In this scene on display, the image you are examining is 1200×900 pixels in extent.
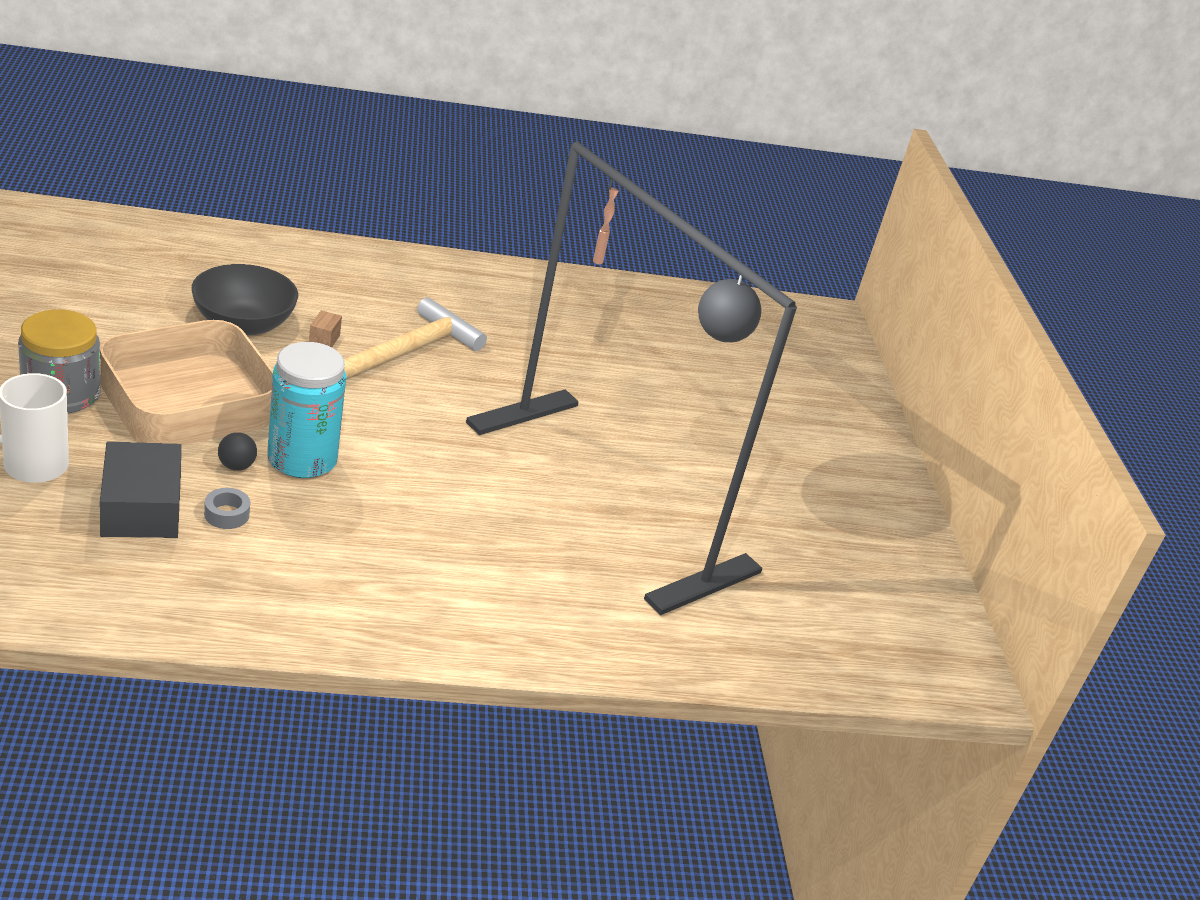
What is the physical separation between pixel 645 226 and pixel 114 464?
2.650m

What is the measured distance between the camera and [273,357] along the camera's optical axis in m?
1.887

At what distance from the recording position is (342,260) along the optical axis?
6.933 feet

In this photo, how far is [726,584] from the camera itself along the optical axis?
1.685 meters

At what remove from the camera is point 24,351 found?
1.668m

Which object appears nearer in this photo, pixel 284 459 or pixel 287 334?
pixel 284 459

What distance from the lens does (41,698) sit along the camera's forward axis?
234.4 cm

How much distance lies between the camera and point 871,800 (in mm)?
2039

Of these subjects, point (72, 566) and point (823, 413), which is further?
point (823, 413)

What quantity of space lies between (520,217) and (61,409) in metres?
2.489

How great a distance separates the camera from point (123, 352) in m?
1.793

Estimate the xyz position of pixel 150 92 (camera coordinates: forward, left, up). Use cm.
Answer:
(414.3, 128.5, 102.2)

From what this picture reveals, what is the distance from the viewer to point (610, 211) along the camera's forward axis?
5.417 ft

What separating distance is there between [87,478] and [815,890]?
1258 mm

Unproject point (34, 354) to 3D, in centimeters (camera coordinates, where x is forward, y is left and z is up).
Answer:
(166.3, 64.9, 11.0)

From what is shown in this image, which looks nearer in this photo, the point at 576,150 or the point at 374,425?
the point at 576,150

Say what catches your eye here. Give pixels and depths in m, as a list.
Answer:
- box (140, 490): 1.556 m
- hammer (418, 338): 1.949 m

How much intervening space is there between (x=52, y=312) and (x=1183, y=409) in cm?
304.0
